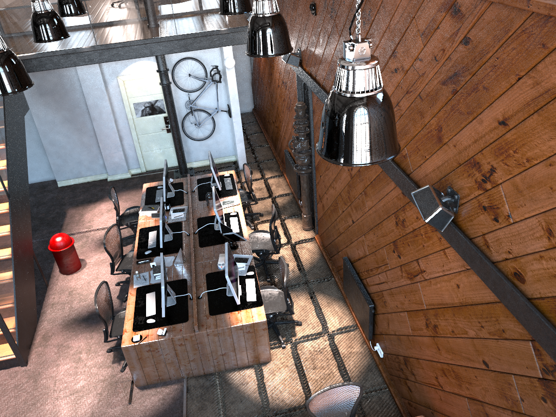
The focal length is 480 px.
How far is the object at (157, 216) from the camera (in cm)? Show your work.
Edge pixels: (151, 214), (168, 219)
True size ≈ 30.1 cm
Apparent size = sqrt((168 - 151)^2 + (219 - 214)^2) = 18 px
Distance from the camera = focal length * true size / apparent size = 480 * 30.1 / 18 = 802.7 cm
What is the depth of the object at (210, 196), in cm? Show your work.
Edge pixels: (211, 185), (214, 202)
True size ≈ 29.7 cm
Apparent size = sqrt((214 - 211)^2 + (202 - 185)^2) = 17 px
Distance from the camera = focal length * true size / apparent size = 480 * 29.7 / 17 = 838.6 cm
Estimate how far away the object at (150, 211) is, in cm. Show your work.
Edge pixels: (139, 210), (159, 212)
True size ≈ 33.2 cm
Apparent size = sqrt((159 - 139)^2 + (212 - 210)^2) = 20 px
Distance from the camera = focal length * true size / apparent size = 480 * 33.2 / 20 = 796.8 cm
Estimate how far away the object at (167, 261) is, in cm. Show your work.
Edge pixels: (150, 263), (173, 262)
True size ≈ 32.9 cm
Apparent size = sqrt((173 - 150)^2 + (263 - 262)^2) = 23 px
Distance from the camera = focal length * true size / apparent size = 480 * 32.9 / 23 = 686.6 cm
